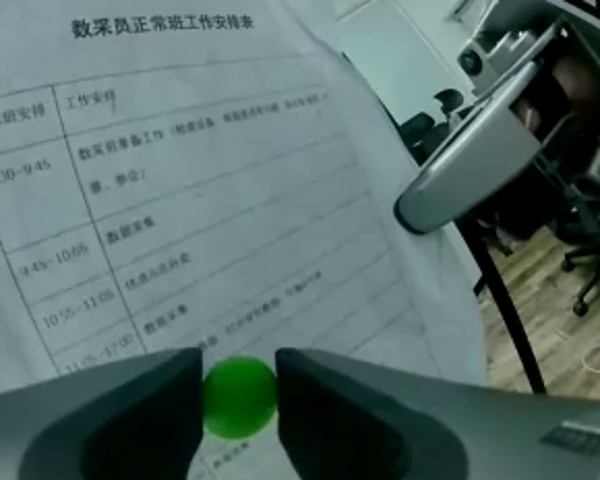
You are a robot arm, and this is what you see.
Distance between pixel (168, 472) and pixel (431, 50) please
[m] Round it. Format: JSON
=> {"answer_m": 3.4}
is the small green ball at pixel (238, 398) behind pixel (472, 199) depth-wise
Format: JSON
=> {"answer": false}
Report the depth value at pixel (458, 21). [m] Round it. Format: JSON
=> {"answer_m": 2.5}
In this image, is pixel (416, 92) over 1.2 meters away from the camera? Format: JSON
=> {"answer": true}
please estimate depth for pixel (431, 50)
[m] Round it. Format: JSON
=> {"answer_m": 2.6}
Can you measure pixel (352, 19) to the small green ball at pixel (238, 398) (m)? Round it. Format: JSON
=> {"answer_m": 3.3}
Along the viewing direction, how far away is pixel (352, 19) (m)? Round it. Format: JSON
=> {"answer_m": 2.6}
